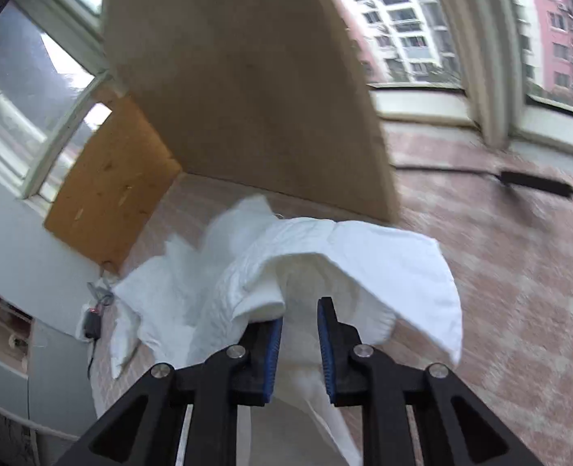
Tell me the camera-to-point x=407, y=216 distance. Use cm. 18.0 centimetres
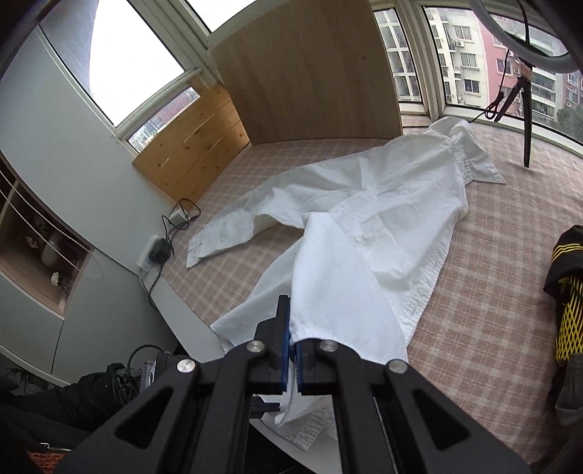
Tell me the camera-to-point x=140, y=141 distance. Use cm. 59.5 centimetres
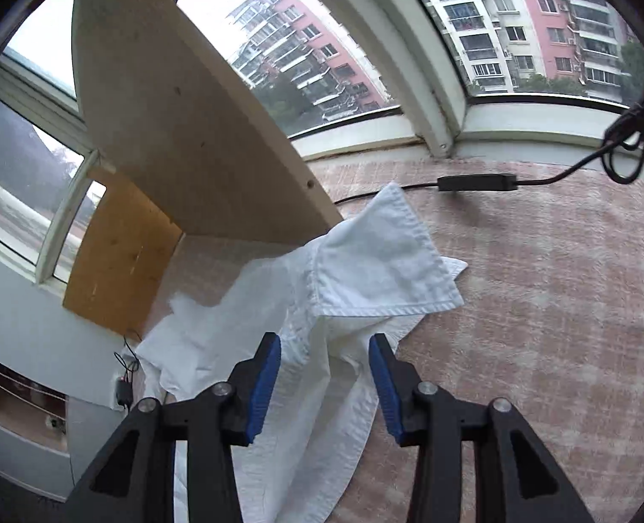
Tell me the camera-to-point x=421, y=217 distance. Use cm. 21.2 centimetres
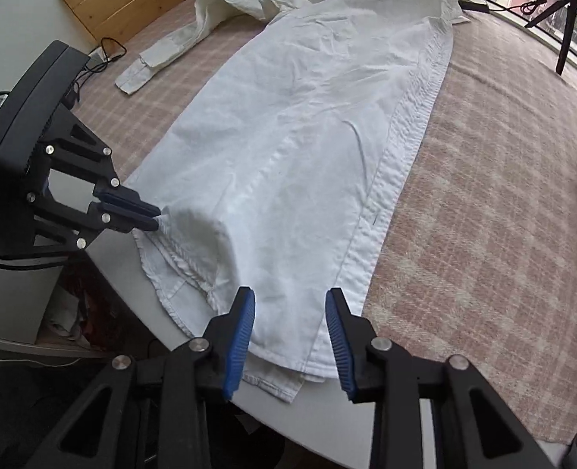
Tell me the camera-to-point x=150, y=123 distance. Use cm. 28.1 centimetres
